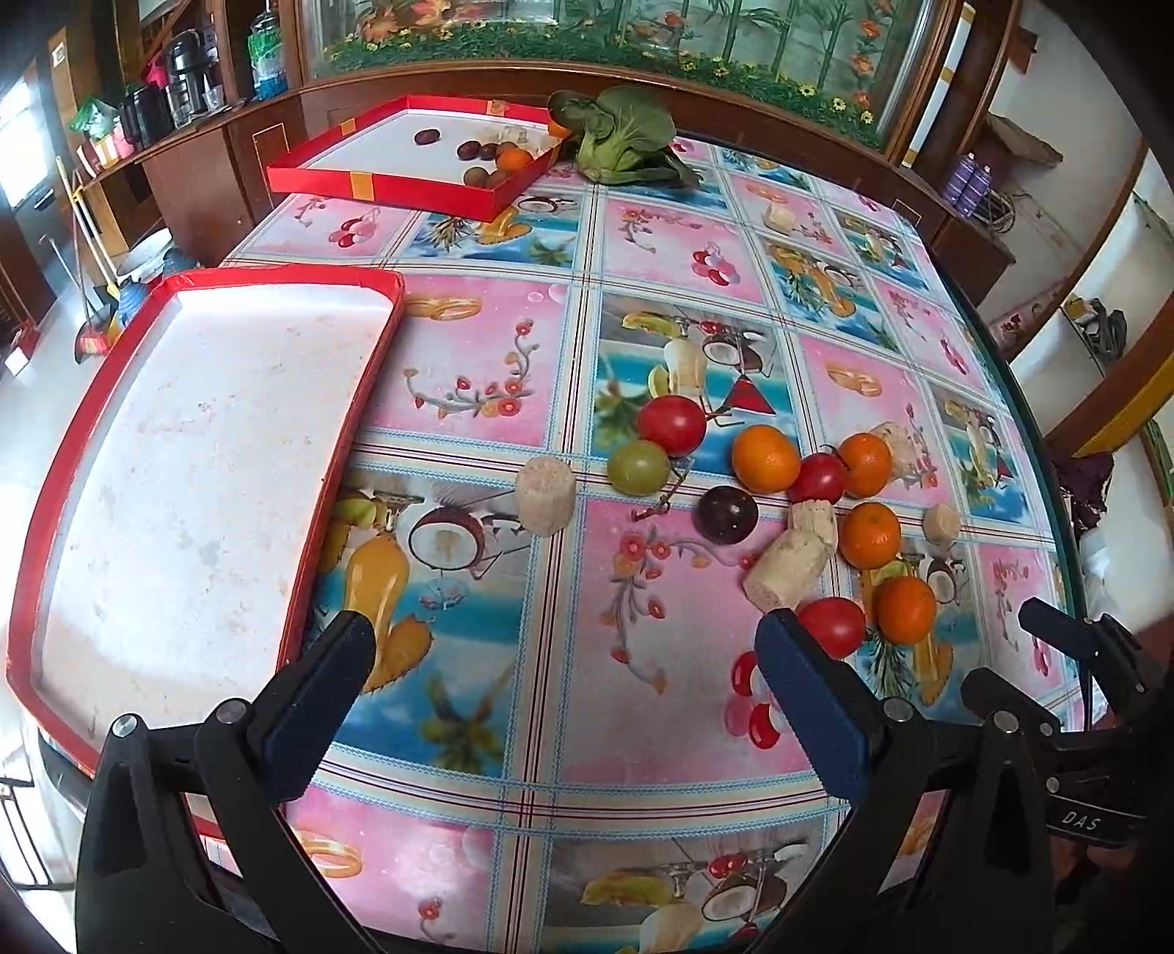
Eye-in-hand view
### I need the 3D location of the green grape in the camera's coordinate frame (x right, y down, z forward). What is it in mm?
(32, -5, 194)

